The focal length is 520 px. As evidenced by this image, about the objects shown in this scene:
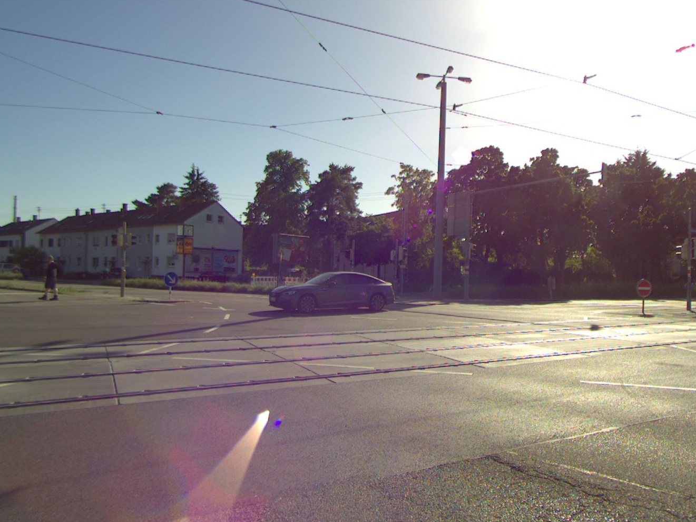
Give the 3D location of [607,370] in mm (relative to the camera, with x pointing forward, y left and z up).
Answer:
(7349, -3807, -1544)

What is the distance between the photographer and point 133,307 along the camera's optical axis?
17.3 m

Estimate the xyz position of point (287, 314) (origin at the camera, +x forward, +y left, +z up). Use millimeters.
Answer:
(15577, 1785, -1517)

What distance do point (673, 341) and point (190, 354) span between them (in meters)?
9.46

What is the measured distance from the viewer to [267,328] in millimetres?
12263

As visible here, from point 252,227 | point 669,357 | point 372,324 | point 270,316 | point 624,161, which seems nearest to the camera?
point 669,357

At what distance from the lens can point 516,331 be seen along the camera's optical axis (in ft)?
39.4

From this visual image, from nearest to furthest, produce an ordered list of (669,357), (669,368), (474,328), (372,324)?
(669,368)
(669,357)
(474,328)
(372,324)

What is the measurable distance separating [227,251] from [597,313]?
56.0 m

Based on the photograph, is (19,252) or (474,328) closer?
(474,328)

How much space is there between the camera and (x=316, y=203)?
70.1m

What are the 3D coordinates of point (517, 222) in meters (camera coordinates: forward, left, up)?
(40.76, -13.60, 2.97)

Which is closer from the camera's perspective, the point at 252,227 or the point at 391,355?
the point at 391,355

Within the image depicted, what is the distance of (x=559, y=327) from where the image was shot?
12652 millimetres

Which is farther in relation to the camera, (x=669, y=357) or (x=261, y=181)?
(x=261, y=181)

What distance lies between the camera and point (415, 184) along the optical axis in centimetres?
5602

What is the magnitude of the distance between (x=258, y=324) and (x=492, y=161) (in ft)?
134

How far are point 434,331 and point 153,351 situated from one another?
6.06 metres

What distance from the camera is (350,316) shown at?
1500cm

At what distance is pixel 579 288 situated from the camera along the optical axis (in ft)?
126

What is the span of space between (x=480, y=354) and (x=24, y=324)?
410 inches

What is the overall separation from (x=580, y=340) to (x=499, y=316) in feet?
16.4

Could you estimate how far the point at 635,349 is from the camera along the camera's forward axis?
9327 millimetres
